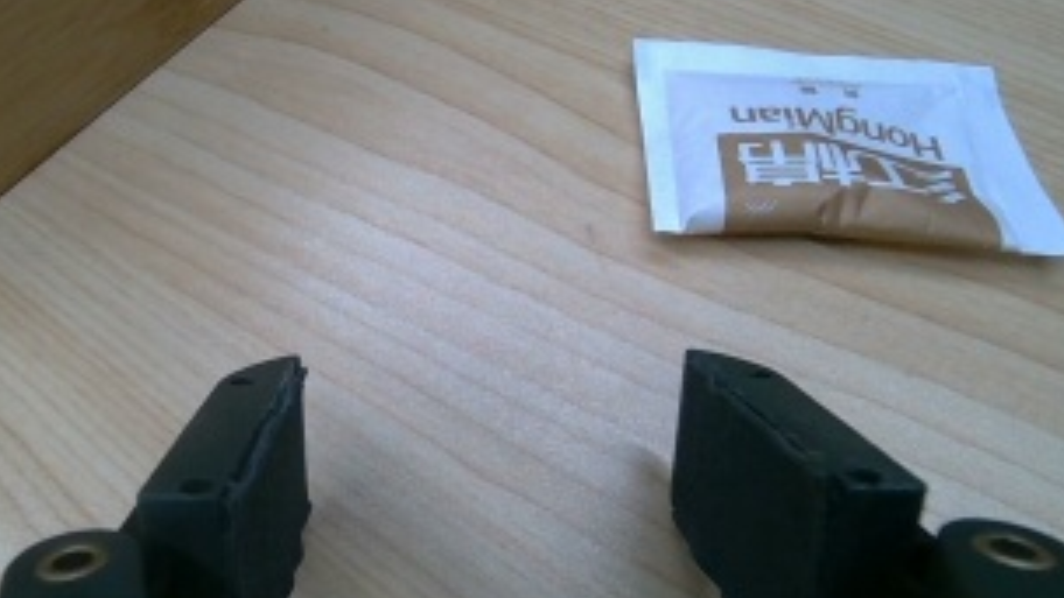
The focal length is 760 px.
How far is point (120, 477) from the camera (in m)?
0.113
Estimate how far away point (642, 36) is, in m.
0.157
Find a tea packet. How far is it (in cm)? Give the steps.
Location: (855, 148)
Endpoints: (647, 135), (1028, 158)
Size in pixels = sqrt((1028 - 647)^2 + (158 - 135)^2) = 382 px
True size: about 6.8 cm
Depth = focal length * true size / size in pixels = 760 * 6.8 / 382 = 13.5 cm
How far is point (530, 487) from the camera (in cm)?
11.0
